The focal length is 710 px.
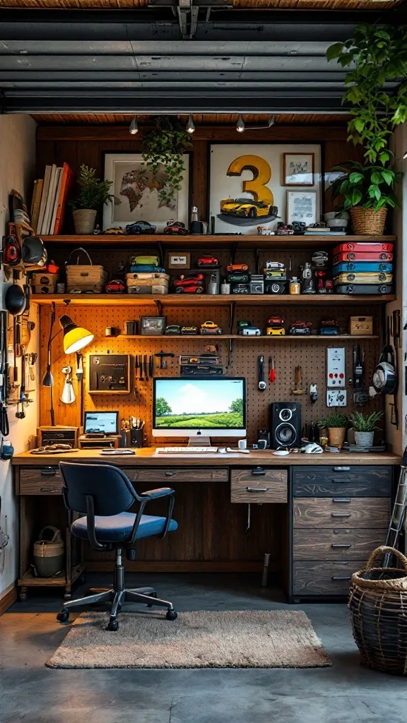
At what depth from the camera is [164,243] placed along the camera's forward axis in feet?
15.8

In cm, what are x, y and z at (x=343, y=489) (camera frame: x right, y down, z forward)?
(85, 78, 432)

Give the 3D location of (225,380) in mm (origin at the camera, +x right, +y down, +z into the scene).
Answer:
(151, 127, 4797)

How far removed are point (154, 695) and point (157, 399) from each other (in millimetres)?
2097

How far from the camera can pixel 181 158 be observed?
195 inches

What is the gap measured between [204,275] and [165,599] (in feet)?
7.05

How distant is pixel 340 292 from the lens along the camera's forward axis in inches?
183

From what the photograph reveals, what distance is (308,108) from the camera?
13.7 ft

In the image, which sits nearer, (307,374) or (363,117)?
(363,117)

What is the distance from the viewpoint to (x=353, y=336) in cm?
476

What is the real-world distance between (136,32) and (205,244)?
1.66m

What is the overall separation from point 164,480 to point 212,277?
1.41 m

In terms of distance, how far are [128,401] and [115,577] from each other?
1.37 m

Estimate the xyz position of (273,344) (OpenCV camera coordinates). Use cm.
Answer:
(49, -12, 496)

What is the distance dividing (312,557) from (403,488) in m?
0.69

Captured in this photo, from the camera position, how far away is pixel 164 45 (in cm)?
354

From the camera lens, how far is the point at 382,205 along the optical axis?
4.56 metres

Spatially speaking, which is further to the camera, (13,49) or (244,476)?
(244,476)

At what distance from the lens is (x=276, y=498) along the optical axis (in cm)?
431

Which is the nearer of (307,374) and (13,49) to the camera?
(13,49)

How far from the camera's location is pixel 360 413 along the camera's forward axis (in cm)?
489
